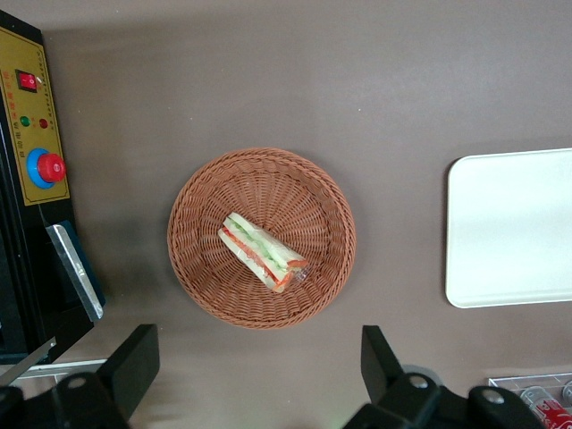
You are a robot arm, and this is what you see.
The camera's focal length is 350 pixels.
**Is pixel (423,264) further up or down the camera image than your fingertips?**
up

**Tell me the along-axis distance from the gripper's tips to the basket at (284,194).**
approximately 40.8 centimeters

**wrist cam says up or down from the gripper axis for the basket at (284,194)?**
up

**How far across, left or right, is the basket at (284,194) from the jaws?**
0.8 centimeters right

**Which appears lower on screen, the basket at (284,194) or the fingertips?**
the fingertips

